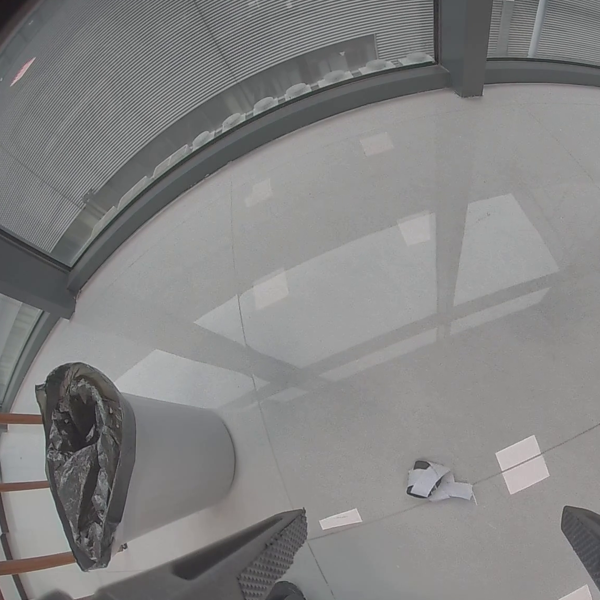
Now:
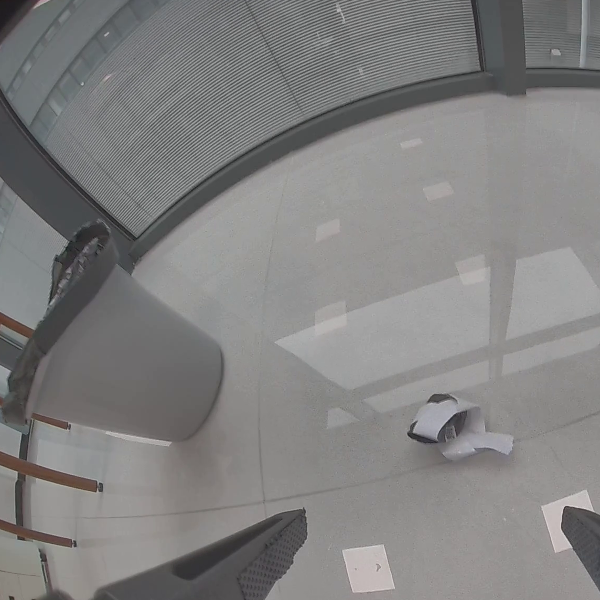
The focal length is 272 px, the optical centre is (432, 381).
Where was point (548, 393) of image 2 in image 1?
[491, 460]
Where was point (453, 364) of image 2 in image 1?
[427, 442]
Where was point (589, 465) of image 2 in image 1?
[516, 503]
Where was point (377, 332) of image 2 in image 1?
[368, 415]
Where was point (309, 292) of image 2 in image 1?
[298, 371]
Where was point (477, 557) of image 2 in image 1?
[452, 558]
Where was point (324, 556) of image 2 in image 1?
[357, 569]
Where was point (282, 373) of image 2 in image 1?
[293, 447]
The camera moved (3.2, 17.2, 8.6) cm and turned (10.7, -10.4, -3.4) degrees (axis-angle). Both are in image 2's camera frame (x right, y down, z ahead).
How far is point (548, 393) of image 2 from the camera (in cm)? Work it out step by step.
In image 1: (491, 460)
Lens distortion: small
Without the rotation = (491, 460) rotated by (-10.7, 10.4, 3.4) degrees = (546, 532)
Disparity in y = 532 − 393 = 139 px
Pixels from centre = 532 − 381 = 151 px
Depth = (focal length × move down − pixels from centre × move ahead) ÷ disparity = (272 × 17.2 − 151 × 8.6) ÷ 139 = (4678.4 − 1298.6) ÷ 139 = 3379.8 ÷ 139 = 24.3 cm
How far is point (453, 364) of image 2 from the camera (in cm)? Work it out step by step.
In image 1: (427, 442)
Lens distortion: small
Without the rotation = (427, 442) rotated by (-10.7, 10.4, 3.4) degrees = (473, 501)
Disparity in y = 501 − 364 = 137 px
Pixels from centre = 501 − 381 = 120 px
Depth = (focal length × move down − pixels from centre × move ahead) ÷ disparity = (272 × 17.2 − 120 × 8.6) ÷ 137 = (4678.4 − 1032) ÷ 137 = 3646.4 ÷ 137 = 26.6 cm
